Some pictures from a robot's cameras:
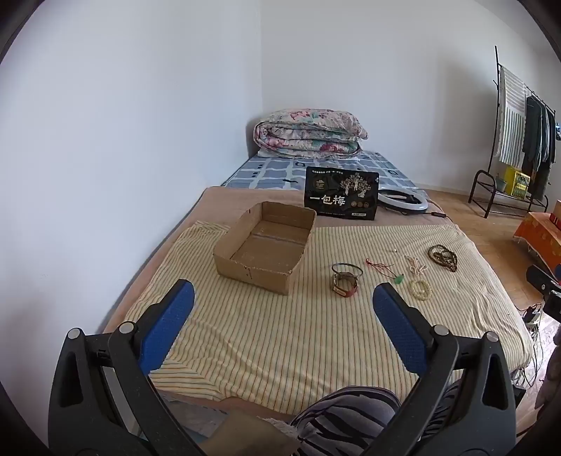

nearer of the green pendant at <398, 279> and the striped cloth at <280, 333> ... The striped cloth
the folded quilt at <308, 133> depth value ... 1310 mm
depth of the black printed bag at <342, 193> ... 653 mm
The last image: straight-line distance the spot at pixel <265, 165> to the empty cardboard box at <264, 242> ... 807 mm
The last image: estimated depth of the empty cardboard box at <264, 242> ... 547 mm
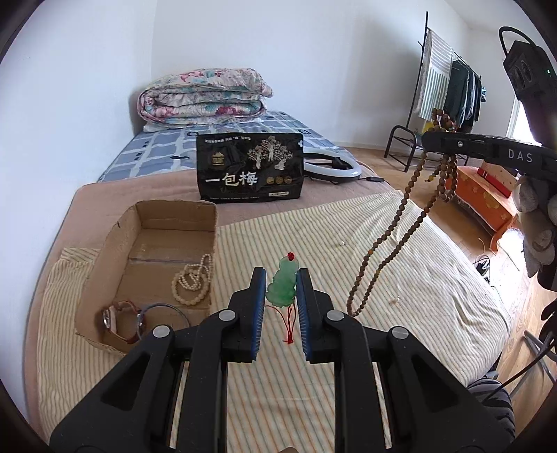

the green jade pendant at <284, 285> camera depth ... 118 mm
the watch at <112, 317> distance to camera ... 193 mm
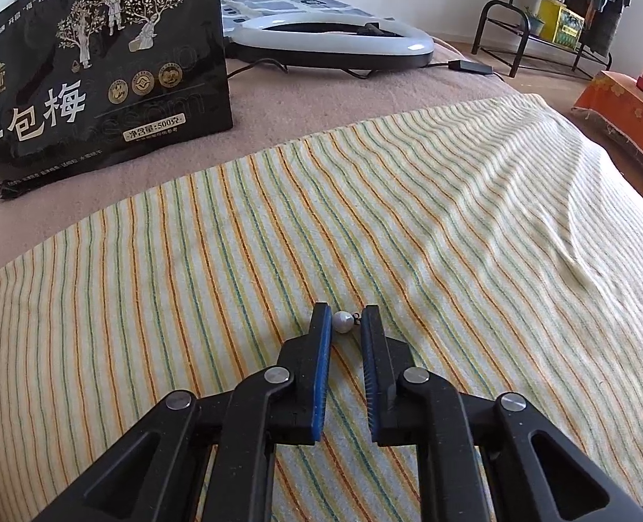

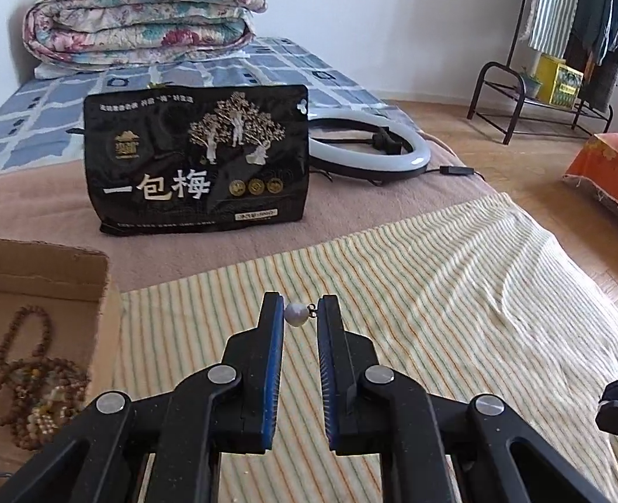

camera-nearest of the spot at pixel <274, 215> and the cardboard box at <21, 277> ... The cardboard box at <21, 277>
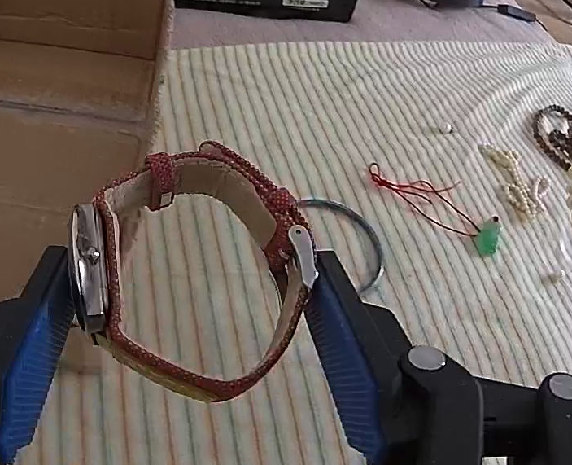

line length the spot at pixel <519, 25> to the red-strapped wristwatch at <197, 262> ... 575 mm
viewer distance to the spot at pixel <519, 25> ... 596 mm
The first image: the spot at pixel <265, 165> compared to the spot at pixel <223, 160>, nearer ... The spot at pixel <223, 160>
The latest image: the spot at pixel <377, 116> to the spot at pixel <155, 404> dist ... 268 mm
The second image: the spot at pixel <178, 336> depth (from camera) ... 67 mm
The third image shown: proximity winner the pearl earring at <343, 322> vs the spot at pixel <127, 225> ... The pearl earring at <343, 322>
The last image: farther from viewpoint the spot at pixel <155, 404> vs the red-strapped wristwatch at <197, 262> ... The red-strapped wristwatch at <197, 262>
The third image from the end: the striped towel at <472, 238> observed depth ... 152 mm
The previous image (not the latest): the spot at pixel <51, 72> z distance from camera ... 755 mm
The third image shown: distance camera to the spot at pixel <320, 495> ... 88 mm
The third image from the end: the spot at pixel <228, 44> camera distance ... 288 mm
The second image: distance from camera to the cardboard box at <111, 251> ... 254 mm
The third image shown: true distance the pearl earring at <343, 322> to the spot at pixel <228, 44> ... 336 mm
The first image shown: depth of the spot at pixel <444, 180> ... 1744 mm
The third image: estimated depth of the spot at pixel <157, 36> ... 145 mm
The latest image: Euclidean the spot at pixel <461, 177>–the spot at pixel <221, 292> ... 204 mm
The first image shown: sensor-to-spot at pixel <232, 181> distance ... 1015 mm
